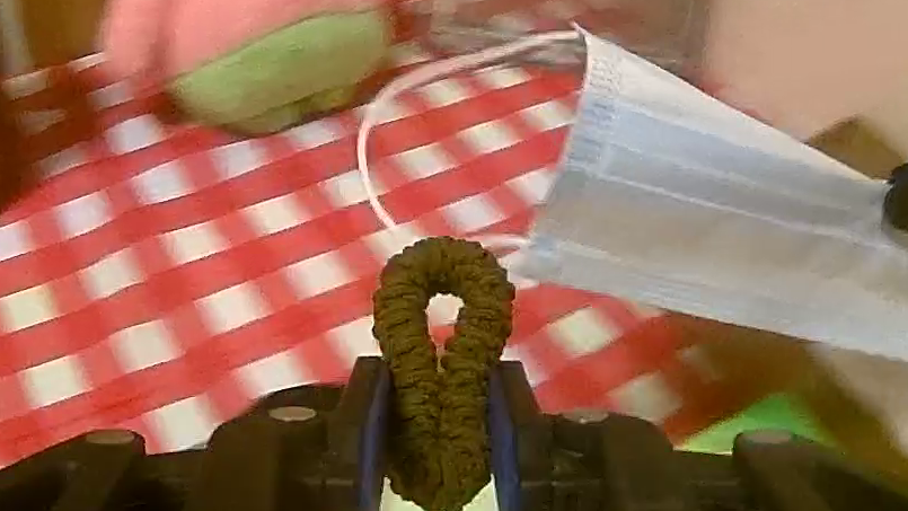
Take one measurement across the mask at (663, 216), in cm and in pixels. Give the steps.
Physical size ≈ 6.4 cm
Endpoints: (632, 302), (709, 96)
Size in pixels = sqrt((709 - 632)^2 + (302 - 96)^2) = 220 px
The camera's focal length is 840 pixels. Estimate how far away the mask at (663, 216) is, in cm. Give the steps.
Depth = focal length * physical size / size in pixels = 840 * 6.4 / 220 = 24.4 cm
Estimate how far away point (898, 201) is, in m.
0.234
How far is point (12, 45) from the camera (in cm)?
56.6
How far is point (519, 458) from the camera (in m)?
0.102
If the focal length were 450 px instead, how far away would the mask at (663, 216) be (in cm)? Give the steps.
Depth = focal length * physical size / size in pixels = 450 * 6.4 / 220 = 13.1 cm
